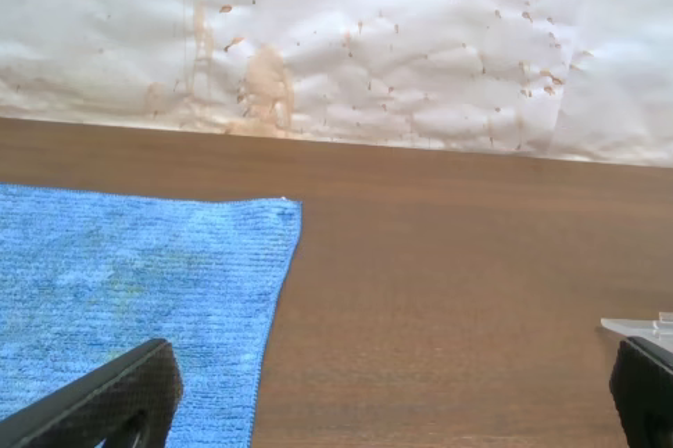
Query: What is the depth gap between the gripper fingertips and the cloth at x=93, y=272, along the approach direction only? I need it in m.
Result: 0.201
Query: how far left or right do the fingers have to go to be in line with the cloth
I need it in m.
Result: 0.241 to the left
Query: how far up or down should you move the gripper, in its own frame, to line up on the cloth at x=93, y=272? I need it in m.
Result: 0.132 down
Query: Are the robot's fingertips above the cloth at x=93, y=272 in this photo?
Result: no
